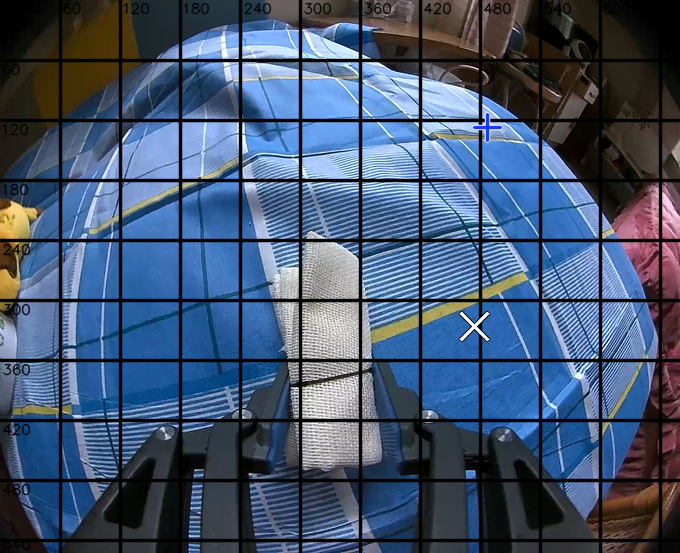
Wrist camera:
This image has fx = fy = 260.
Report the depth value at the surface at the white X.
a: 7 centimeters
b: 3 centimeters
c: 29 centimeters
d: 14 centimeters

d: 14 centimeters

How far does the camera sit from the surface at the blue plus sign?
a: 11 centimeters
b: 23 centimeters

b: 23 centimeters

